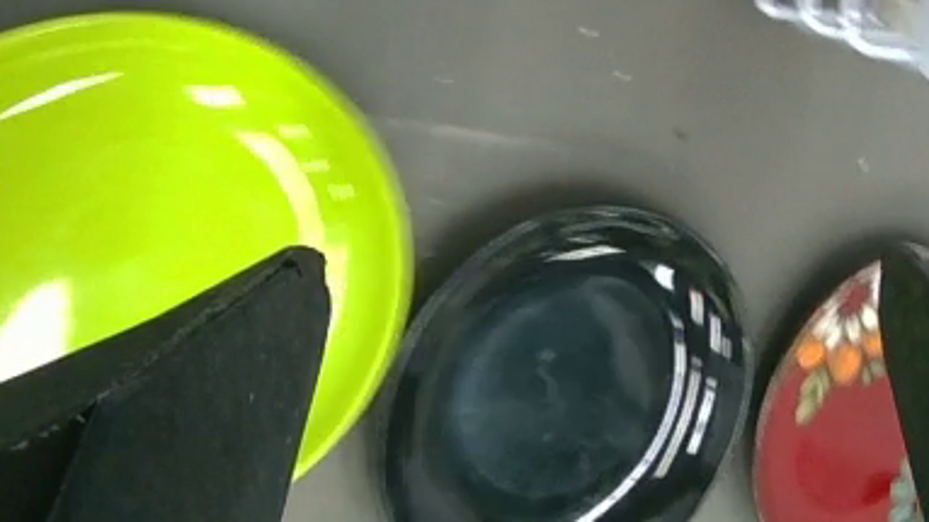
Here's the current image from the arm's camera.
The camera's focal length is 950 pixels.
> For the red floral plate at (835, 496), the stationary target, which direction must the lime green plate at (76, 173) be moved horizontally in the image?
right
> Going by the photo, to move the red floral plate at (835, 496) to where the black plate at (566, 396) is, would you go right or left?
left
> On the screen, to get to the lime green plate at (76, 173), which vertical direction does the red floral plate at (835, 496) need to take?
up
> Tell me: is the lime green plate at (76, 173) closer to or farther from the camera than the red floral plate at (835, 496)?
closer
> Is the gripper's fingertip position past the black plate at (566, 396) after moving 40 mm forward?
no
